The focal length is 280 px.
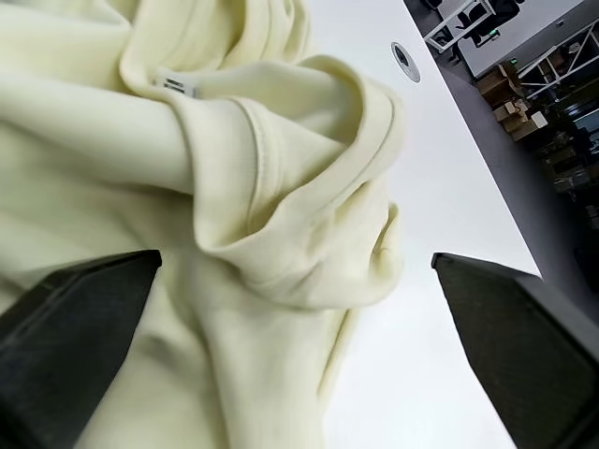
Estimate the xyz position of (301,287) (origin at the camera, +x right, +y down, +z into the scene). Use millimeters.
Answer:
(1, 17, 102)

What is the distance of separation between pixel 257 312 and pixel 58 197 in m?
0.076

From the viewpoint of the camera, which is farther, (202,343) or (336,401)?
(336,401)

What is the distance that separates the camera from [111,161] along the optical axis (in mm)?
76

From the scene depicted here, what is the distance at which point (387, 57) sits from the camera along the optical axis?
0.347 meters

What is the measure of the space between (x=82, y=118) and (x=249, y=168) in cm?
4.2

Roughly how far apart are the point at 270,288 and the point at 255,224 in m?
0.024

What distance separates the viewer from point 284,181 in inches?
3.36

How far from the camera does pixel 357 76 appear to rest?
87 millimetres

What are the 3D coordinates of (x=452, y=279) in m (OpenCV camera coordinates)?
(0.047, 0.012, 0.087)

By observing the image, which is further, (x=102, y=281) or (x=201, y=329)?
(x=201, y=329)

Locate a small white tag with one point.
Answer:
[170, 84]

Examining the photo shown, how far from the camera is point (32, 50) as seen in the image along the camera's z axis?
0.278ft

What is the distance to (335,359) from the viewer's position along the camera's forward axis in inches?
5.65

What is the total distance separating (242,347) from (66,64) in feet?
0.365

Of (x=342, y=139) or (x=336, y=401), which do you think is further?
(x=336, y=401)

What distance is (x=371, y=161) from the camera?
0.091 meters

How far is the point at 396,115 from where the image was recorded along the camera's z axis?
93 millimetres
